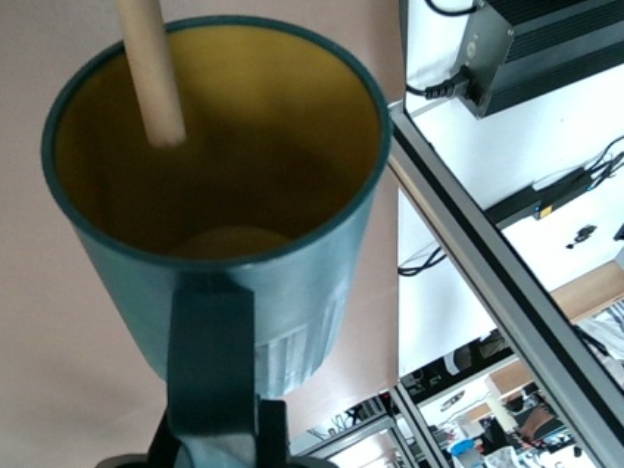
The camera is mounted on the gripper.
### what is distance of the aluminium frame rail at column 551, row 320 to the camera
49.2 cm.

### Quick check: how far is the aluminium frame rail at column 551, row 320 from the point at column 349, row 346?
75.1 cm.

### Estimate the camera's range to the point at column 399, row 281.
106.0 cm.

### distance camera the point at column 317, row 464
12.7 cm.

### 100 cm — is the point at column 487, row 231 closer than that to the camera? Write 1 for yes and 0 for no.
1

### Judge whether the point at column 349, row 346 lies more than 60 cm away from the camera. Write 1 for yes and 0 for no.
1

